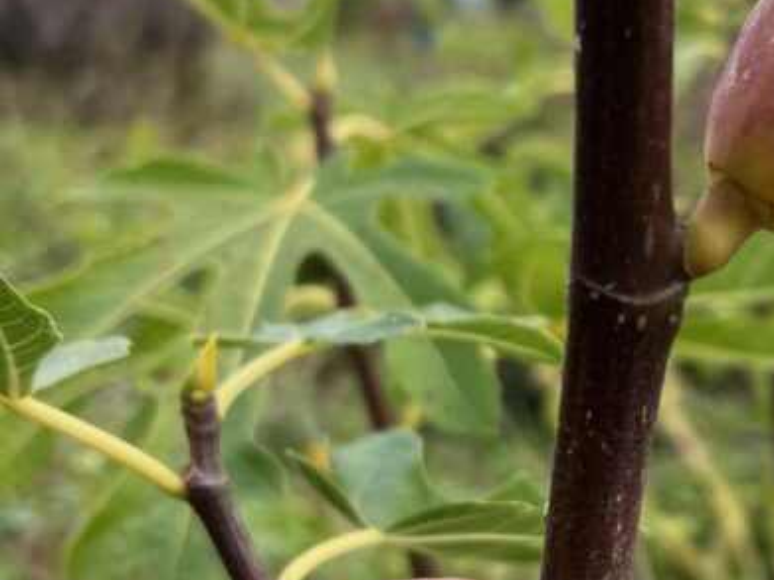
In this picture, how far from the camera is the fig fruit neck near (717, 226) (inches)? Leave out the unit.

10.4

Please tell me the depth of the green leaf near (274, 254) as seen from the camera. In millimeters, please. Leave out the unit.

435

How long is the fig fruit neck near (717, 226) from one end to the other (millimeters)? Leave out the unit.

12

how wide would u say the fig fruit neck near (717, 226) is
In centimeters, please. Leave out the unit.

0.7

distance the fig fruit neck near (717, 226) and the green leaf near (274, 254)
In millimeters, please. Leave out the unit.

189

